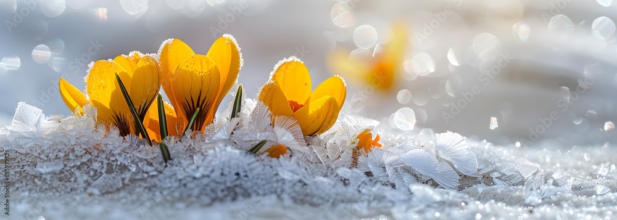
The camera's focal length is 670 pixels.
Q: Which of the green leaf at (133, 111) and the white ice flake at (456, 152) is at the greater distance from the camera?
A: the white ice flake
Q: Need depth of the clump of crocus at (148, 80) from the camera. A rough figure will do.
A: approximately 318 mm
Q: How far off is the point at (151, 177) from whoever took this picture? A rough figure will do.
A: approximately 302 mm
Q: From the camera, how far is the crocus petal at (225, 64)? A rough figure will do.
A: approximately 336 mm
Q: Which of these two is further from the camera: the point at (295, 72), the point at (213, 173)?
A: the point at (295, 72)
